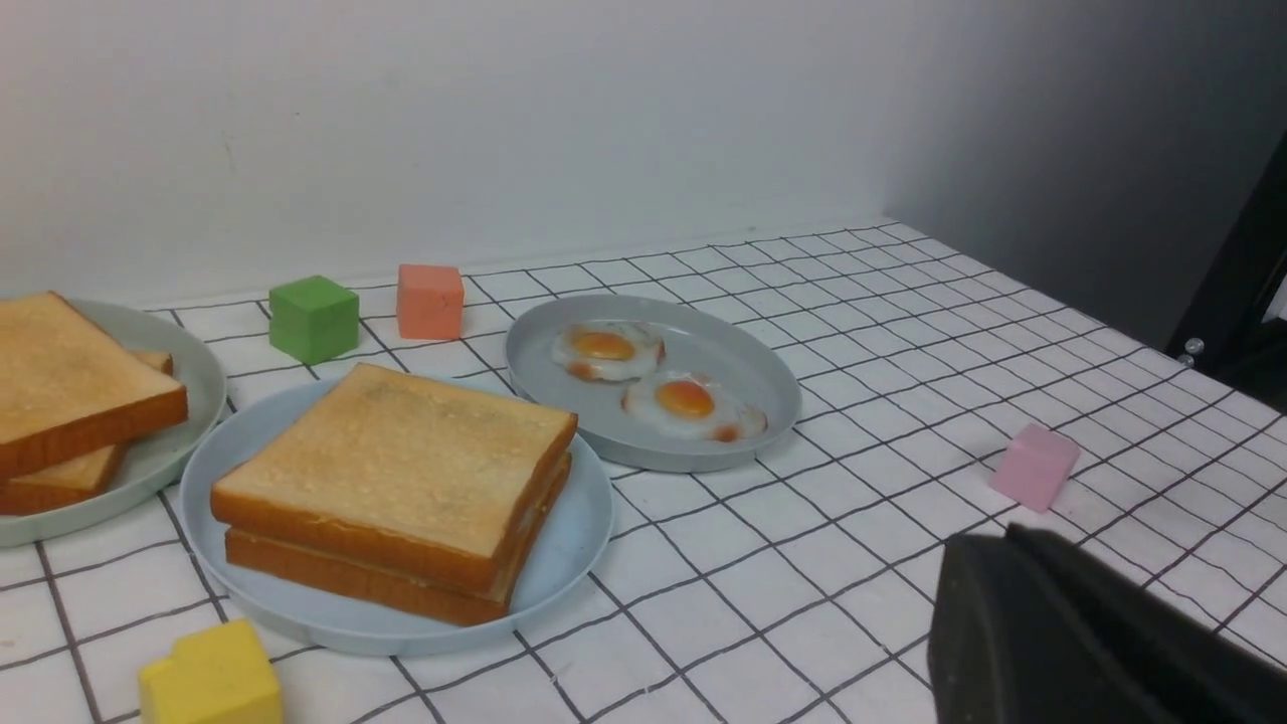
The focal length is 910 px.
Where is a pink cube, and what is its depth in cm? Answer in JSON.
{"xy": [1035, 469], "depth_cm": 53.3}
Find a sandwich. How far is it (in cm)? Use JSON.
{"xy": [402, 464], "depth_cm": 38.5}
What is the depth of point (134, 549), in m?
0.371
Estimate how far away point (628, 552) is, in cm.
43.1
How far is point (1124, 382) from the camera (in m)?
0.733
